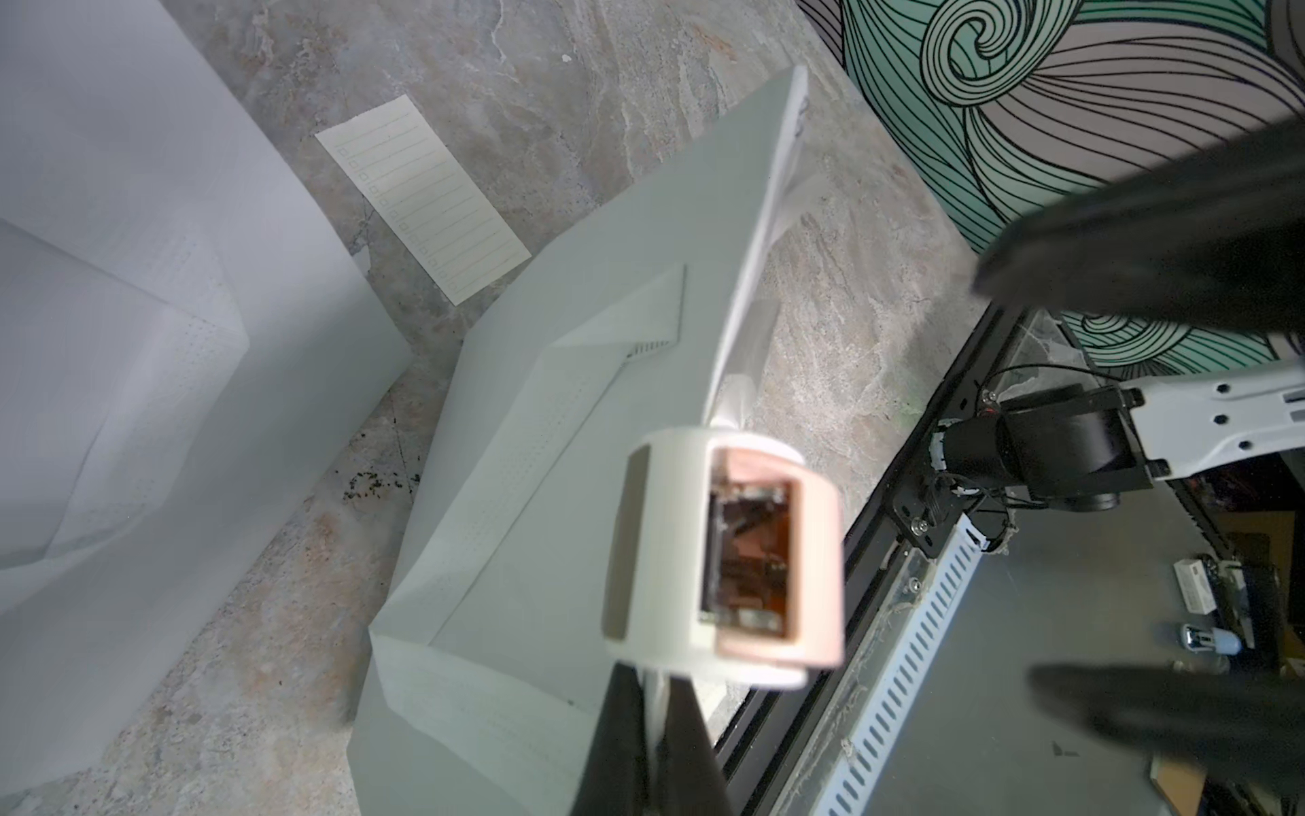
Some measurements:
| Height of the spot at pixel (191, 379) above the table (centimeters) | 13.2 |
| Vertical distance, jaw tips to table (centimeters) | 22.4 |
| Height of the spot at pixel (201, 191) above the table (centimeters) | 16.5 |
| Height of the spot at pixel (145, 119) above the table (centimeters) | 18.1 |
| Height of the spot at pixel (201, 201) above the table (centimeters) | 16.4 |
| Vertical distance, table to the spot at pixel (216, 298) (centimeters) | 14.6 |
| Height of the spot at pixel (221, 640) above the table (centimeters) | 0.0 |
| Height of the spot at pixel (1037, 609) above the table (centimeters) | 0.0 |
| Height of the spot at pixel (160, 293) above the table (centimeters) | 15.4 |
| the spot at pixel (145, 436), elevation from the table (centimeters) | 12.9 |
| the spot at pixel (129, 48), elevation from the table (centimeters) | 19.0 |
